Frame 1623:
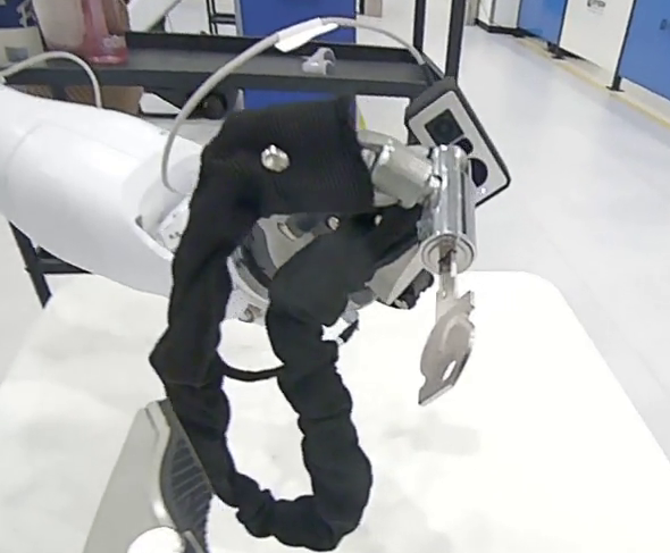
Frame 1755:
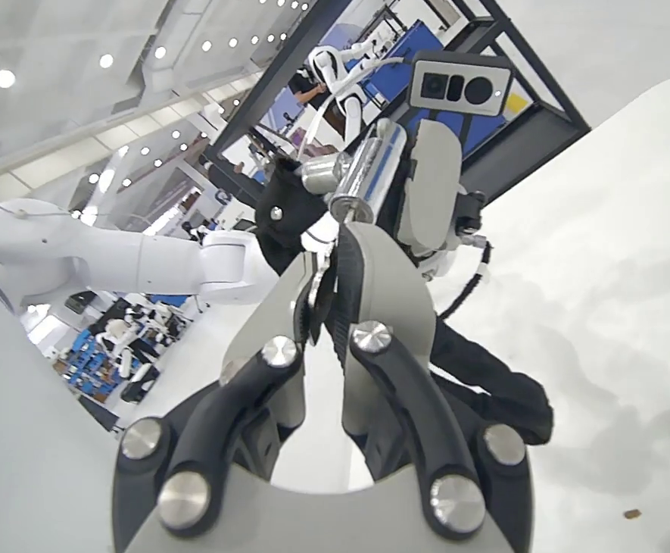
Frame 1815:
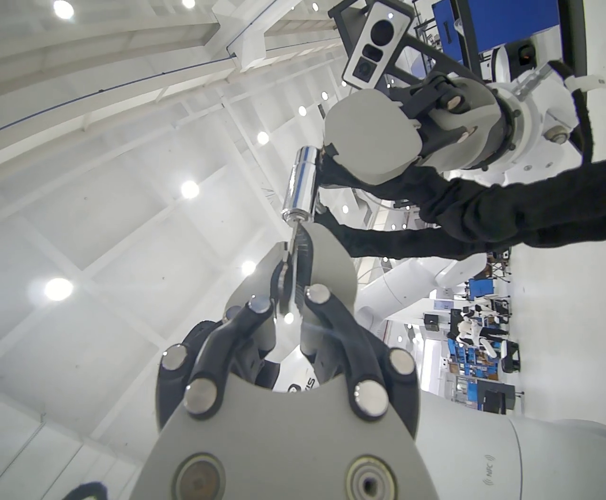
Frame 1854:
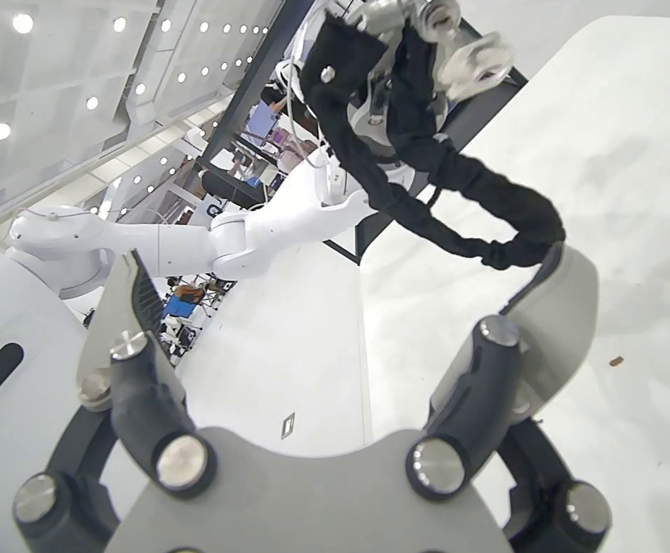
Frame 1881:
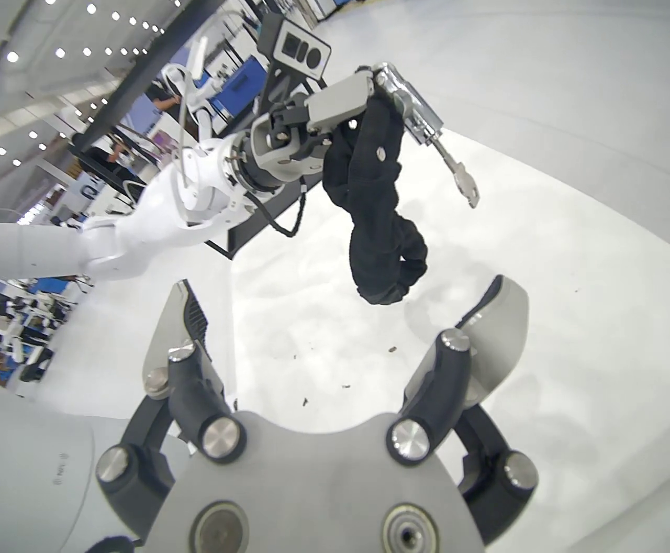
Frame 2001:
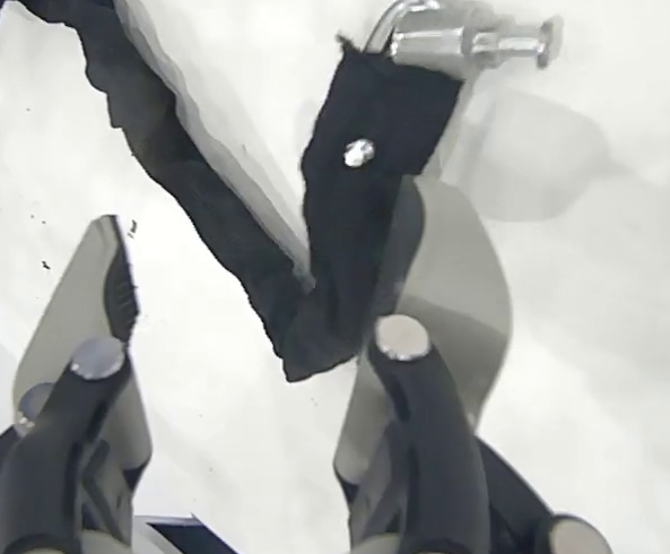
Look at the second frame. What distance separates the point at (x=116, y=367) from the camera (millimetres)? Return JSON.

{"value_mm": 4883}

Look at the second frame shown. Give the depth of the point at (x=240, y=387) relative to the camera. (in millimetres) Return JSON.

{"value_mm": 81}

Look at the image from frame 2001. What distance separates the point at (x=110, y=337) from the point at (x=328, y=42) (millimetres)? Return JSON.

{"value_mm": 109}

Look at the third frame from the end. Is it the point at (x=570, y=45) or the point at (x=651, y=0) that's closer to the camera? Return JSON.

{"value": "point at (x=570, y=45)"}

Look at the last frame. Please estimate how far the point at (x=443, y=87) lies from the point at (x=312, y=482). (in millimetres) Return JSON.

{"value_mm": 199}

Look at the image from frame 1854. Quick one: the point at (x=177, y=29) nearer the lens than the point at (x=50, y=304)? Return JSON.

{"value": false}

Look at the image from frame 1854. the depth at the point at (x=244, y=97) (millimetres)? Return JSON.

{"value_mm": 969}

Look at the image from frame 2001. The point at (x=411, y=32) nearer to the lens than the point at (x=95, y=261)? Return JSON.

{"value": false}

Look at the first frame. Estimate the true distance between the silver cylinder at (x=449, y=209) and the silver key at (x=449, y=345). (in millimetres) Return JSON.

{"value_mm": 48}

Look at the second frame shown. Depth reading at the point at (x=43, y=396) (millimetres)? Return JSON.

{"value_mm": 371}

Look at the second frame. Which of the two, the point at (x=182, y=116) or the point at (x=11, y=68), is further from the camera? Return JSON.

{"value": "point at (x=182, y=116)"}

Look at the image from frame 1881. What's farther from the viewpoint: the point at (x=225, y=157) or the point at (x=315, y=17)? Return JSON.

{"value": "point at (x=315, y=17)"}

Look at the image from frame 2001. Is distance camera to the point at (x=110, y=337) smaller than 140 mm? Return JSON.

{"value": true}

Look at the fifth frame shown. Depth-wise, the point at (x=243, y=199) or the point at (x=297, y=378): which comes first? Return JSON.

{"value": "point at (x=243, y=199)"}

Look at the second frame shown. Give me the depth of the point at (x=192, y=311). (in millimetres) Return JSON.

{"value_mm": 5778}

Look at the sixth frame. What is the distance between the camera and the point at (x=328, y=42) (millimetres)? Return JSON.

{"value_mm": 152}

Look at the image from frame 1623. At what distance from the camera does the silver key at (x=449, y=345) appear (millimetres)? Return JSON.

{"value_mm": 150}

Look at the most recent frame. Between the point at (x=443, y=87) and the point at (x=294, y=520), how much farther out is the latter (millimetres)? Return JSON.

{"value_mm": 160}

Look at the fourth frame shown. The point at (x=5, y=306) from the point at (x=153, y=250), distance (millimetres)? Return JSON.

{"value_mm": 195}

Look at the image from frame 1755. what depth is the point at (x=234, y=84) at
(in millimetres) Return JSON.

{"value_mm": 6039}

